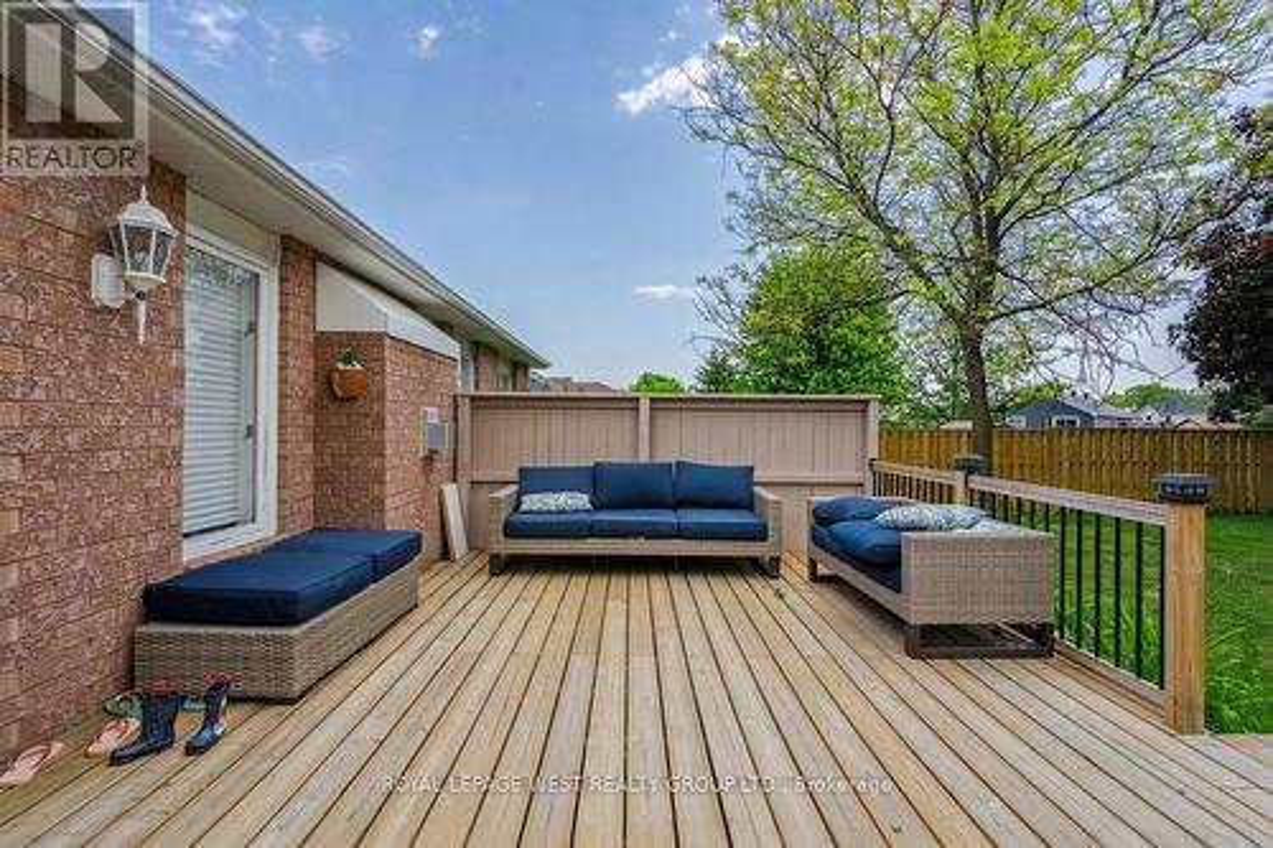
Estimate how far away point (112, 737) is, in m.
2.453
